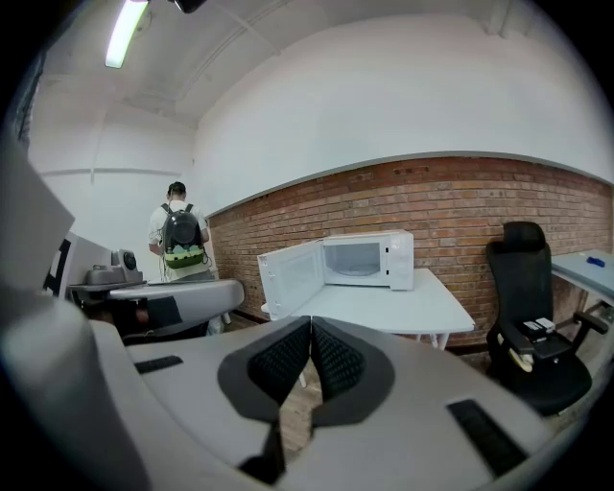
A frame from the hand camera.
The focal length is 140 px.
1. Along the viewing direction, how far away is the plate at [356, 270] in centimetres?
81.8 centimeters.
2. I need to know if the surface at [285, 161] is closer than 200 centimeters to the camera.
Yep.
3. Can you tell how far the surface at [285, 146] is from the camera in centimetres?
100.8 centimeters.
4. What depth would a depth sensor at the camera report for the surface at [326, 122] in centimetres?
82.7 centimeters.
5. Checking: how far is the surface at [256, 182] from my camera right now in centimetres?
120.4 centimeters.
6. Does the surface at [229, 148] appear deeper in the image than the surface at [416, 131]?
Yep.
7. Let me know the depth of the surface at [325, 160]. Give it in centimetres.
88.3 centimeters.
